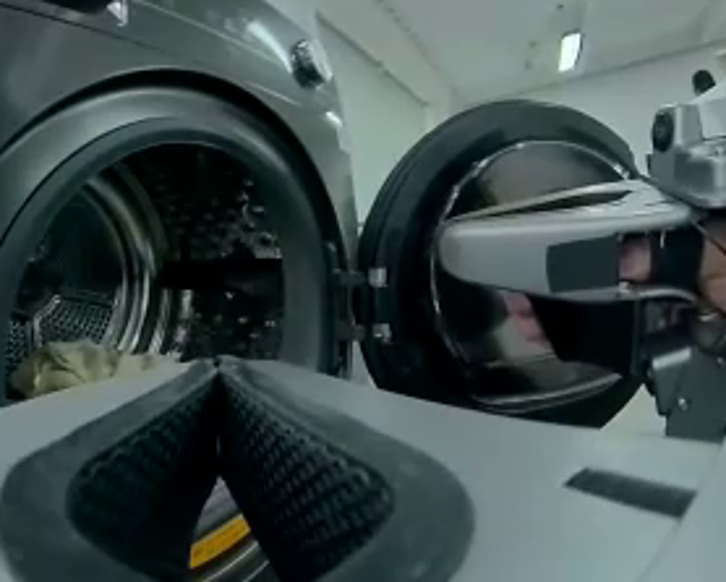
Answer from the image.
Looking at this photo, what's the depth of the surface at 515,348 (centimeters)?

The depth is 50.9 centimeters.

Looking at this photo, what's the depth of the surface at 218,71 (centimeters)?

The depth is 29.0 centimeters.

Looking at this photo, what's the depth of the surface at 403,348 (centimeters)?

The depth is 52.7 centimeters.

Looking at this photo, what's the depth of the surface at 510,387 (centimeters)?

The depth is 52.1 centimeters.

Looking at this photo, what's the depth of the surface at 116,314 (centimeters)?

The depth is 70.1 centimeters.

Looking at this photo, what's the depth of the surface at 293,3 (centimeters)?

The depth is 183.6 centimeters.

